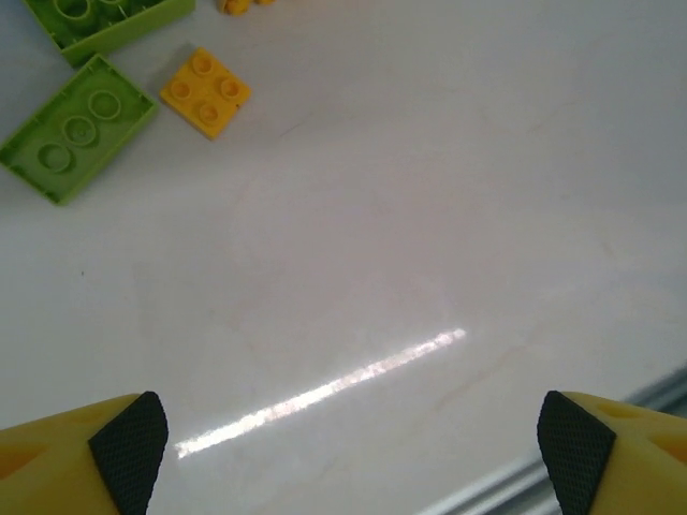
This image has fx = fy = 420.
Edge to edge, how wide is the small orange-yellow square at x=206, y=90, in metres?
It measures about 0.033 metres.
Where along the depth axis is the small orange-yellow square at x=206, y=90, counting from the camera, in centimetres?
Approximately 20.3 centimetres.
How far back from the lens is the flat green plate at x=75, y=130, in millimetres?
Somewhere near 186 millimetres.
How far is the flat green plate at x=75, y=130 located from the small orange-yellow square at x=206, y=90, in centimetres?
Around 6.1 centimetres.
